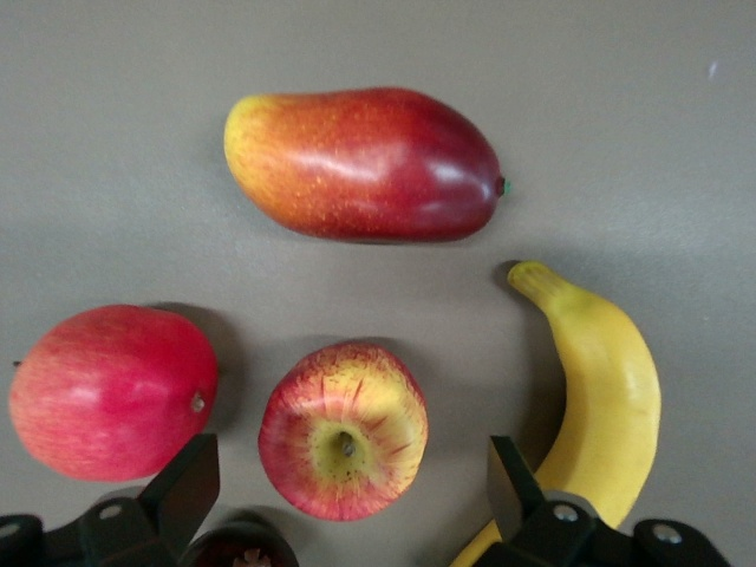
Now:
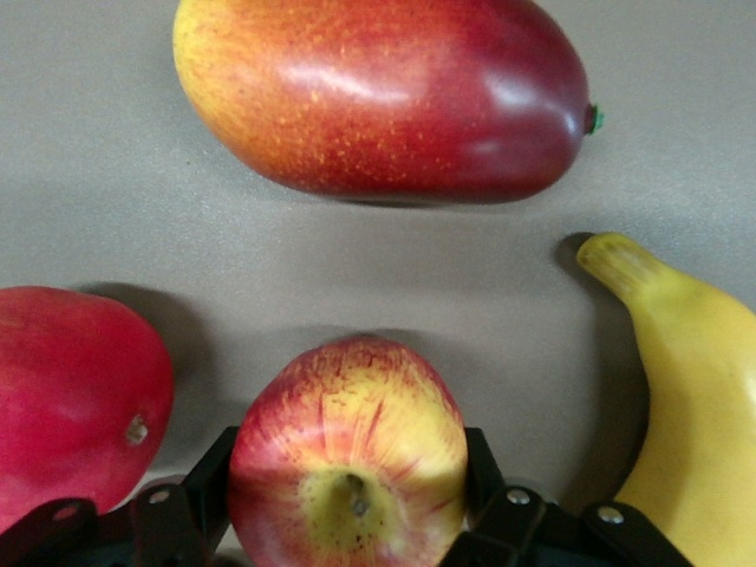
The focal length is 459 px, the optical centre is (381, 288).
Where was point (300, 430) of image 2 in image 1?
[309, 399]
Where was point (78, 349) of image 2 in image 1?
[161, 345]
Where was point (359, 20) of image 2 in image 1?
[346, 133]
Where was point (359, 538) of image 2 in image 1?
[349, 473]
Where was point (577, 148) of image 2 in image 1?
[493, 205]
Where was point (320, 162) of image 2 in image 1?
[322, 219]
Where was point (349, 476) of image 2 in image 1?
[341, 433]
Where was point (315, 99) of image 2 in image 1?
[319, 181]
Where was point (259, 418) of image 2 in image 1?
[281, 393]
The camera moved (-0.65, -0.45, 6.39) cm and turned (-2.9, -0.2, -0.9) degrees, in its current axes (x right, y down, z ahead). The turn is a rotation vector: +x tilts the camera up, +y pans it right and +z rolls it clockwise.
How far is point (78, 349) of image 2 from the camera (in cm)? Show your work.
Same point in image 1: (161, 345)
Lens distortion: small
With the camera's turn undone = (161, 345) rotated by (2.9, 0.2, 0.9) degrees = (163, 318)
Parallax in x = 163 − 78 = 85 px
Pixels from centre = 163 − 381 = -218 px
Depth = (focal length × move right − pixels from centre × move ahead) / parallax = (459 × (-0.65) − (-218) × 6.39) / 85 = (-298.35 − (-1393.02)) / 85 = 1094.67 / 85 = 12.9 cm
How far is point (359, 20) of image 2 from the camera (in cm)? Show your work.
Same point in image 1: (346, 133)
Lens distortion: small
With the camera's turn undone = (346, 133) rotated by (2.9, 0.2, 0.9) degrees = (350, 106)
Parallax in y = 106 − 20 = 86 px
Pixels from centre = 106 − 288 = -182 px
Depth = (focal length × move down − pixels from centre × move ahead) / parallax = (459 × (-0.45) − (-182) × 6.39) / 86 = (-206.55 − (-1162.98)) / 86 = 956.43 / 86 = 11.1 cm
